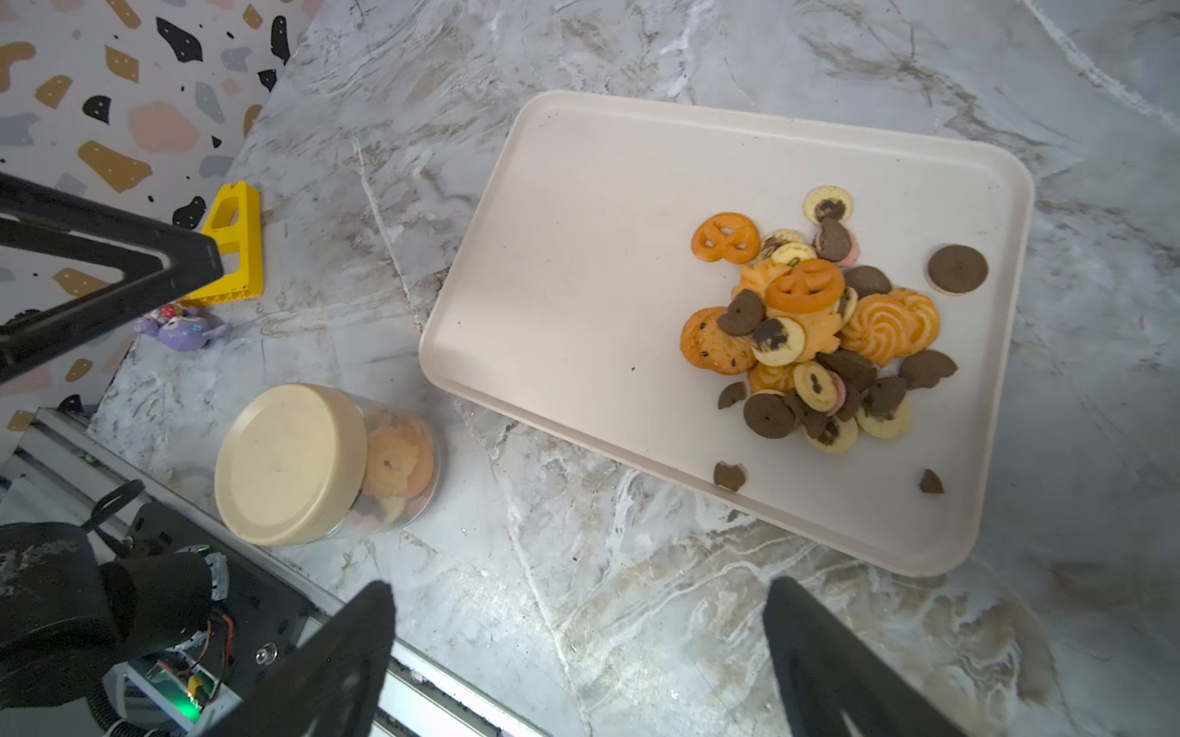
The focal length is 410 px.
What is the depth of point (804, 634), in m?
0.080
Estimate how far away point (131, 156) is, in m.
0.456
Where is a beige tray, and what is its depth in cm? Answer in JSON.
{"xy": [575, 255], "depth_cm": 33.6}
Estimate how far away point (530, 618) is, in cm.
27.8
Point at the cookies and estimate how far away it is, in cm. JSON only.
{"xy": [810, 319], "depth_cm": 25.3}
